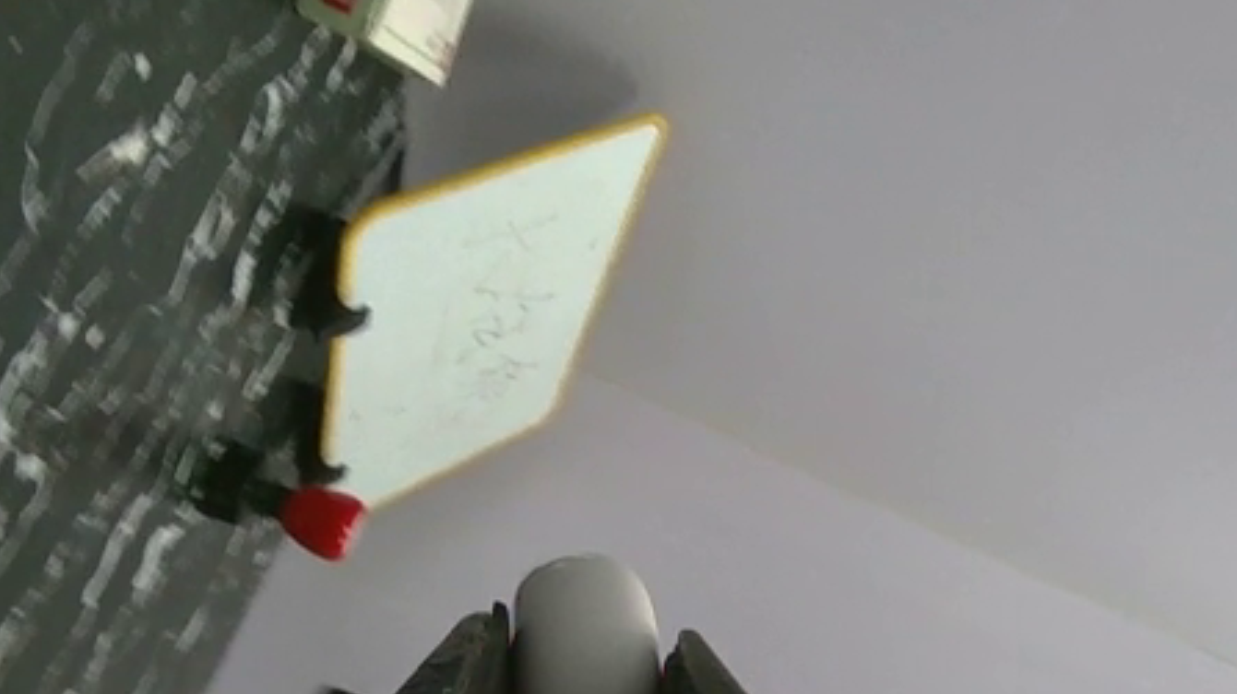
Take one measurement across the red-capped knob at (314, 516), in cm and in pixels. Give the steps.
Real span ≈ 4.1 cm
Edges: (285, 501), (356, 537)
Apparent span = √((356 - 285)² + (537 - 501)²) = 80 px
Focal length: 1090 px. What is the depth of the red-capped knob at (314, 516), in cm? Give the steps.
Distance from the camera = focal length × real span / apparent span = 1090 × 4.1 / 80 = 55.9 cm
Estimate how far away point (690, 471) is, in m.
0.877
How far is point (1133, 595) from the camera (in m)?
0.870
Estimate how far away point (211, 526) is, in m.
0.581
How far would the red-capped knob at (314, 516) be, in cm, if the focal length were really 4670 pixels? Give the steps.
Distance from the camera = focal length × real span / apparent span = 4670 × 4.1 / 80 = 239.3 cm
